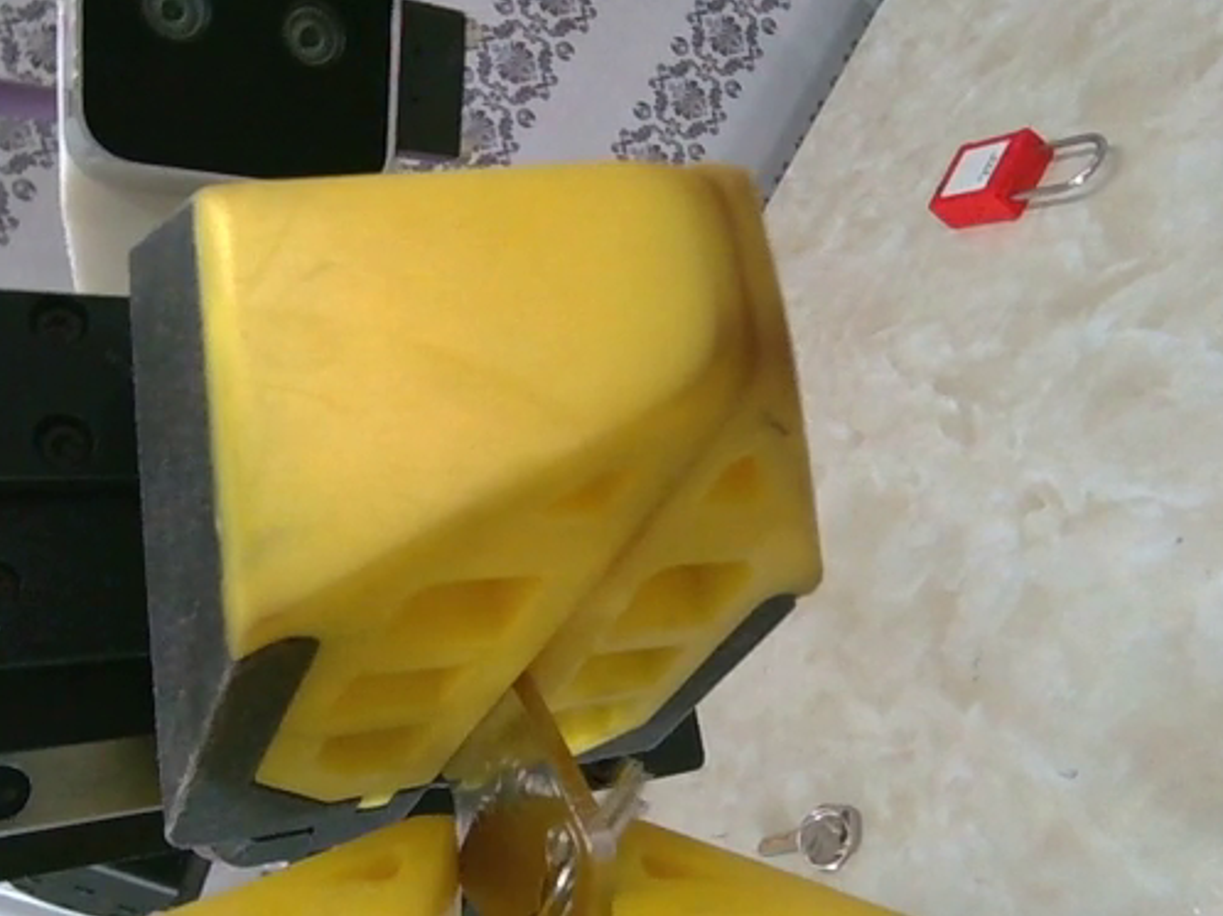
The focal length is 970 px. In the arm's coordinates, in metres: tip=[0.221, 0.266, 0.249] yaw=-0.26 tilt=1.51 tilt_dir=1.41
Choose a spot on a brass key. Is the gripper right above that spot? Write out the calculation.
Brass key: at (568, 821)
Where the gripper would land: (525, 864)
Offset right in the picture ≈ 0.016 m
Offset up in the picture ≈ -0.008 m (measured in the arm's xy plane; from this camera angle, the point appears above the landing spot)
Picture right, in the arm's axes = (cos(yaw), sin(yaw)) = (cos(-0.26), sin(-0.26)) = (0.966, -0.257)
Picture up, in the arm's axes = (-sin(yaw), cos(yaw)) = (0.257, 0.966)
Move = offset right × picture right + offset up × picture up = 0.016 × (0.966, -0.257) + (-0.008) × (0.257, 0.966) = (0.013, -0.012) m
Goal = tip + move = (0.221, 0.266) + (0.013, -0.012) = (0.234, 0.254) m
Length of the move = √(0.013² + (-0.012)²) = 0.018 m
Lined up (within 0.02 m)? 0.018 < 0.02, so yes
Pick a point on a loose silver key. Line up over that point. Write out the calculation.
Loose silver key: at (814, 833)
Where the gripper would land: (525, 864)
Offset right in the picture ≈ -0.125 m (measured in the arm's xy plane; from this camera angle, the point appears right of the landing spot)
Offset up in the picture ≈ 0.191 m
Picture right, in the arm's axes = (cos(yaw), sin(yaw)) = (cos(-0.26), sin(-0.26)) = (0.966, -0.257)
Picture up, in the arm's axes = (-sin(yaw), cos(yaw)) = (0.257, 0.966)
Move = offset right × picture right + offset up × picture up = -0.125 × (0.966, -0.257) + 0.191 × (0.257, 0.966) = (-0.072, 0.217) m
Goal = tip + move = (0.221, 0.266) + (-0.072, 0.217) = (0.149, 0.483) m
Length of the move = √((-0.072)² + 0.217²) = 0.229 m
Lined up before moving (within 0.02 m)? 0.229 ≥ 0.02, so no
